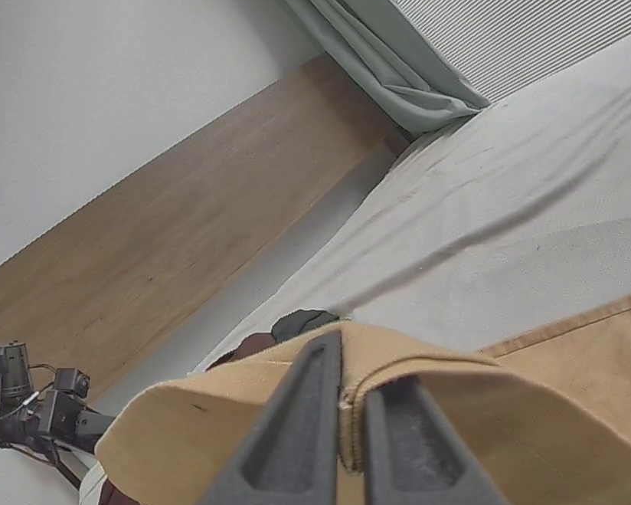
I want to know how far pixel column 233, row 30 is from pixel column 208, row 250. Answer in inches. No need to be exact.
29 inches

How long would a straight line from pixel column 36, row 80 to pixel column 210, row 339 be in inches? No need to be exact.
35 inches

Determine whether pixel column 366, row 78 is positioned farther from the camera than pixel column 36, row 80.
Yes

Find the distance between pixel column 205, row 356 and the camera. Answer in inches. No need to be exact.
41 inches

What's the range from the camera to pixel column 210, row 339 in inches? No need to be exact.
42 inches

